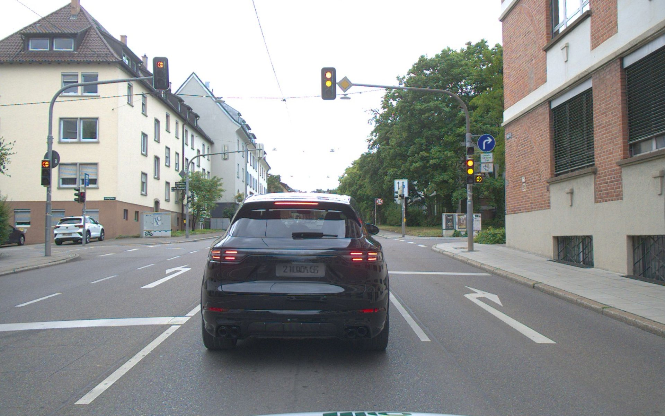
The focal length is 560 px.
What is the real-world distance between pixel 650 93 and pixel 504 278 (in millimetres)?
4801

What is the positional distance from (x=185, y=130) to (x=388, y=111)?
70.9 ft

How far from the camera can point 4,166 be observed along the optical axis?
68.6ft

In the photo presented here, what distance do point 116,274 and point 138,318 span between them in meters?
6.75

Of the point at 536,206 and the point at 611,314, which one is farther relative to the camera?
the point at 536,206

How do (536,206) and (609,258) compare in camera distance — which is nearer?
(609,258)

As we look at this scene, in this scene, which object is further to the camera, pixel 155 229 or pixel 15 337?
pixel 155 229

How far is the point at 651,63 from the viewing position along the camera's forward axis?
11.5 metres

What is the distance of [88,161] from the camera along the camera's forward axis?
36.9 metres

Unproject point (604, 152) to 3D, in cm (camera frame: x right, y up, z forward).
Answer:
(626, 117, 1313)

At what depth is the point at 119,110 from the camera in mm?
37270

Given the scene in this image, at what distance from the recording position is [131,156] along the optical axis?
3944 cm

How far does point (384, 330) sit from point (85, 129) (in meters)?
40.1

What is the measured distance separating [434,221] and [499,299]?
41.9 metres

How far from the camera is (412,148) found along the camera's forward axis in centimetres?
4213

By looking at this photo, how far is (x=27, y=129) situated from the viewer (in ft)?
121

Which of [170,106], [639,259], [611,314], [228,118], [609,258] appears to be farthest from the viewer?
[228,118]

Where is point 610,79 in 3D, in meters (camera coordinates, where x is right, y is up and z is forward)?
(6.24, 2.74, 12.81)

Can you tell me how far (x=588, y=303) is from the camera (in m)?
9.18

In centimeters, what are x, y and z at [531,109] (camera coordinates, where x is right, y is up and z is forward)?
(602, 284, 1741)

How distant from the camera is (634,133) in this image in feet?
40.0

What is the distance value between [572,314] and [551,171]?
8.45 m

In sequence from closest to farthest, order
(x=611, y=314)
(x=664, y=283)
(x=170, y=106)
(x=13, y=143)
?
(x=611, y=314)
(x=664, y=283)
(x=13, y=143)
(x=170, y=106)
